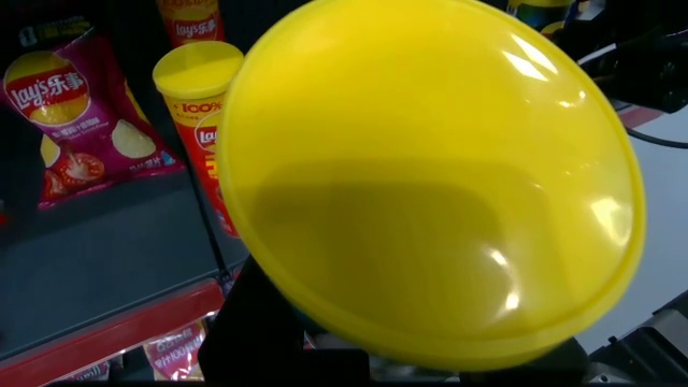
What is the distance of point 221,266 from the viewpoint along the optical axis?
0.391 meters

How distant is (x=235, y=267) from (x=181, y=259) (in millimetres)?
63

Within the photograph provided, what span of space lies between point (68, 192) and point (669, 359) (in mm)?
742

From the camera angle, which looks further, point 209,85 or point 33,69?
point 33,69

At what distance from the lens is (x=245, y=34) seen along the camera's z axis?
1.676 ft

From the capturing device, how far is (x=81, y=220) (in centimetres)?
41.5

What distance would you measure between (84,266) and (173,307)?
0.114 metres

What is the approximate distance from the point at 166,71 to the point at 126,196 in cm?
24.5

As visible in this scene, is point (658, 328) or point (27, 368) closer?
point (27, 368)

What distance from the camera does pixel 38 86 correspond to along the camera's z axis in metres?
0.364

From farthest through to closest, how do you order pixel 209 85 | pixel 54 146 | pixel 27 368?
pixel 54 146 > pixel 27 368 > pixel 209 85

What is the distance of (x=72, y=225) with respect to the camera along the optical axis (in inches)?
16.20

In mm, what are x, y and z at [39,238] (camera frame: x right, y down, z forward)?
(-350, 44, 400)

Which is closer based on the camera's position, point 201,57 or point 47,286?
point 201,57

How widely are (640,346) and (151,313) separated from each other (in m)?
0.565

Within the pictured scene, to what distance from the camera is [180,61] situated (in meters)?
0.269

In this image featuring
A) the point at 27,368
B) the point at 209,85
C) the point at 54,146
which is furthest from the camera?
the point at 54,146

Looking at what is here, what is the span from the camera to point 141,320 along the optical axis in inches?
14.19

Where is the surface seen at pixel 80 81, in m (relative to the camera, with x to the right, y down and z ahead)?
(-0.292, -0.132, 0.386)

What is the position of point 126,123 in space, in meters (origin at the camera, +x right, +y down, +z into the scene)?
(-0.264, -0.094, 0.425)

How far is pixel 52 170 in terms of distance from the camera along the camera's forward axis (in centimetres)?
40.7

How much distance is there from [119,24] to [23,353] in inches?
15.00

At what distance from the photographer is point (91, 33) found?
1.303 ft
